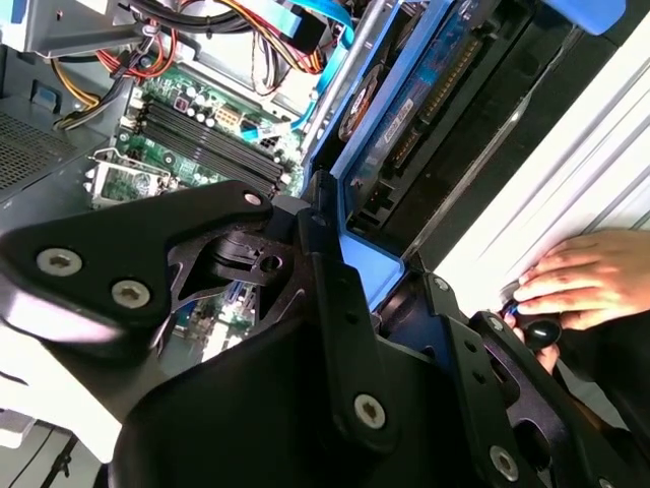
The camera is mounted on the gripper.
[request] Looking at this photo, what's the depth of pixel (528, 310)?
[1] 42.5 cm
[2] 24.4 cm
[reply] [1]
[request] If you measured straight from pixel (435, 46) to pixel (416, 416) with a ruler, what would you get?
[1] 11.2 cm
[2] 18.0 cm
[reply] [1]
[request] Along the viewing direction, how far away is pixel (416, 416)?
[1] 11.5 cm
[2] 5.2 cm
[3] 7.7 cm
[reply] [3]
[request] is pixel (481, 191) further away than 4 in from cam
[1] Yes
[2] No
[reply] [1]
